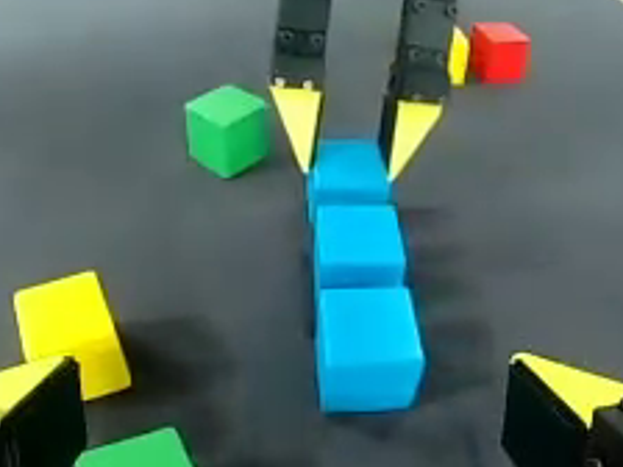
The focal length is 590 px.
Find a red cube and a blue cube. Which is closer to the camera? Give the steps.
Red cube: at (499, 45), depth ~ 36.0 cm
Blue cube: at (368, 343), depth ~ 16.9 cm
Depths: 16.9 < 36.0
Closer: blue cube
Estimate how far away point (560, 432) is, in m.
0.077
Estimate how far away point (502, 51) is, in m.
0.362
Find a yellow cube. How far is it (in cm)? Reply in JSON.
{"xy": [65, 318], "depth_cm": 16.7}
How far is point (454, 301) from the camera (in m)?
0.221
